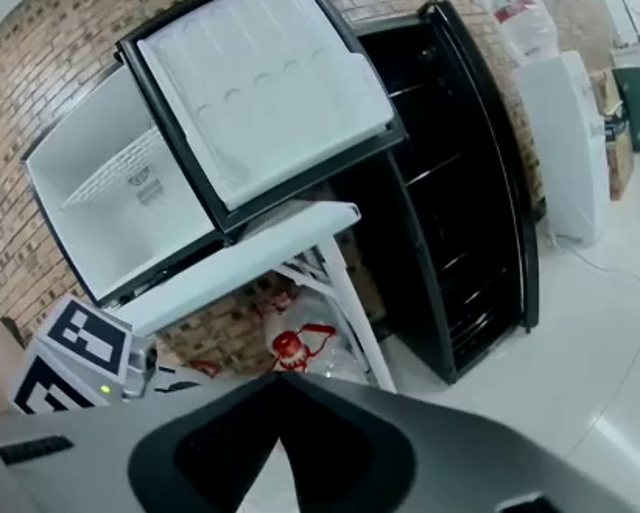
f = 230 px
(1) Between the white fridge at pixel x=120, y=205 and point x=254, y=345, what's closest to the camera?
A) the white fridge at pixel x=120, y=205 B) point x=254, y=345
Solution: A) the white fridge at pixel x=120, y=205
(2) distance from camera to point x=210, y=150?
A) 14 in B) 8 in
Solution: A) 14 in
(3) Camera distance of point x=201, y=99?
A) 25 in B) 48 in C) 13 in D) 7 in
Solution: C) 13 in
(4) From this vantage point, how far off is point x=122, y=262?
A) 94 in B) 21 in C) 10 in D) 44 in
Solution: B) 21 in
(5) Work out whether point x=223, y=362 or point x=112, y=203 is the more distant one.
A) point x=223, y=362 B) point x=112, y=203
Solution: A) point x=223, y=362
